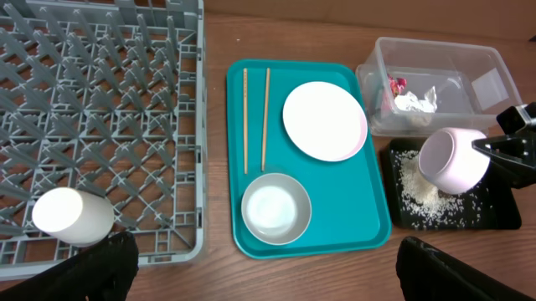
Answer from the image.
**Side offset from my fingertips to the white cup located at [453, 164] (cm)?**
Right by 29.2 cm

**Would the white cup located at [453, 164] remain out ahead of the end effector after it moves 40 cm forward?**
No

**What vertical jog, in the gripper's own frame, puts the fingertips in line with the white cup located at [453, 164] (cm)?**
Down by 13.4 cm

